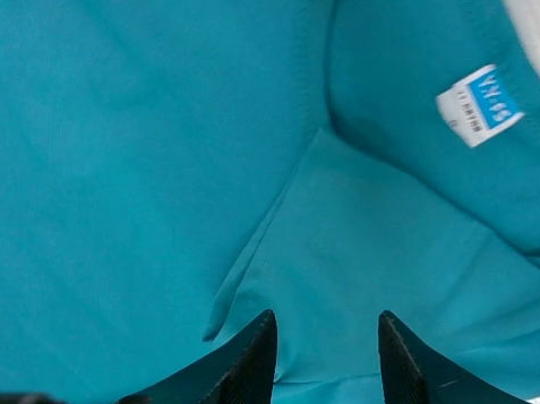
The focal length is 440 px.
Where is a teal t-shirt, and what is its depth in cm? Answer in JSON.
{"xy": [187, 160], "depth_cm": 23.1}
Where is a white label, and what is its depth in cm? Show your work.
Location: (477, 106)
Edges: (461, 79), (494, 134)
Size in pixels = √((494 - 461)² + (134 - 79)²) = 64 px
Real size ≈ 2.6 cm
Distance = focal length · real size / size in pixels = 440 · 2.6 / 64 = 17.9 cm
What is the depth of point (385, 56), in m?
0.182
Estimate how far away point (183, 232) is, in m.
0.250
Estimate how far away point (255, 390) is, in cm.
10.7
